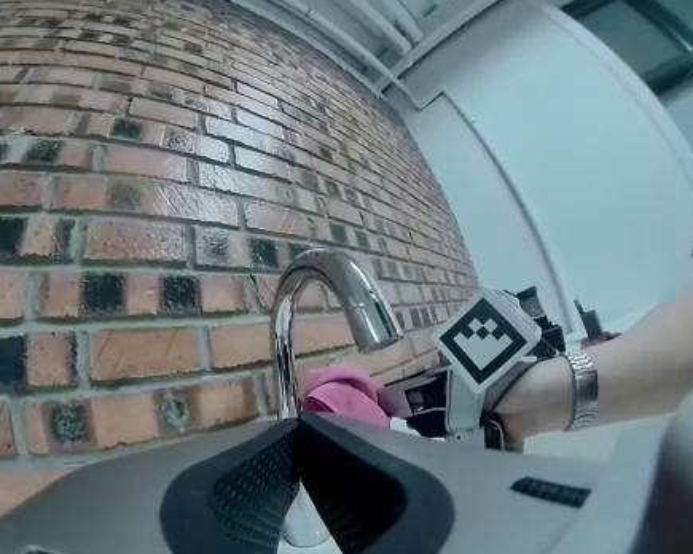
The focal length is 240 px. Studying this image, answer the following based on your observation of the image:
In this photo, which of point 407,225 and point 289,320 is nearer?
point 289,320

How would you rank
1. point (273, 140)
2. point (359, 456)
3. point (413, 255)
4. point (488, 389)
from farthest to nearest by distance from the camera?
point (413, 255)
point (273, 140)
point (488, 389)
point (359, 456)

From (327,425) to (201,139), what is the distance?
0.42 meters

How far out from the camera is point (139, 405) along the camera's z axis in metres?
0.15

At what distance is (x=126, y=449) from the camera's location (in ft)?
0.41

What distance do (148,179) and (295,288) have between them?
0.25m

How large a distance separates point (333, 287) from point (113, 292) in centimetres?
21.9

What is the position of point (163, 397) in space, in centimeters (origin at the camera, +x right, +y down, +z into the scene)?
(-17.1, 11.5, 16.9)

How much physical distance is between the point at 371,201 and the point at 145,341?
605 millimetres

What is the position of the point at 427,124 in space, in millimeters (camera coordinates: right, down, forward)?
(609, -1081, 1596)

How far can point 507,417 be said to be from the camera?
0.18 meters

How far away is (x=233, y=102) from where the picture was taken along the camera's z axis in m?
0.40

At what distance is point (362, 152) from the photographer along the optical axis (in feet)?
2.49

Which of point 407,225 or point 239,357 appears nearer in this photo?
point 239,357

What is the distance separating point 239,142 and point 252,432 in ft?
1.46

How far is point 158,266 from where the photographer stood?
8.24 inches

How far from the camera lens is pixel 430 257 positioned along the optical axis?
0.83m

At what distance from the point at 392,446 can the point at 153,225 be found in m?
0.30

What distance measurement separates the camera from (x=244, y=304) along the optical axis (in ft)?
0.90

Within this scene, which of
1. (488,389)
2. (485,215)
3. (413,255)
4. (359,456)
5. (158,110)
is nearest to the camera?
(359,456)

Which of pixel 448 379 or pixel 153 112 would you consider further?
pixel 153 112

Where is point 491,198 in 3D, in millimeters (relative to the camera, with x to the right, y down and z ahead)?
(856, -464, 1337)

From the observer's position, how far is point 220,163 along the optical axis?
0.32 metres
